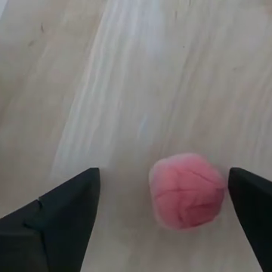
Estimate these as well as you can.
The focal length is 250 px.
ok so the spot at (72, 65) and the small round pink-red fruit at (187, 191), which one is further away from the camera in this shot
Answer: The spot at (72, 65) is more distant.
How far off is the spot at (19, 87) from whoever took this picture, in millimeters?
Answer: It's about 119 mm away.
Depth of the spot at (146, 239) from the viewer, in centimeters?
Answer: Looks like 10.9 cm.
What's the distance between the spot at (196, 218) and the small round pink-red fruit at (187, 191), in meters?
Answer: Best guess: 0.011 m.
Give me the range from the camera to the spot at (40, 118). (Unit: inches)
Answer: 4.6 in from the camera.
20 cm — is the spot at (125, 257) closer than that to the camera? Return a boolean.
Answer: true
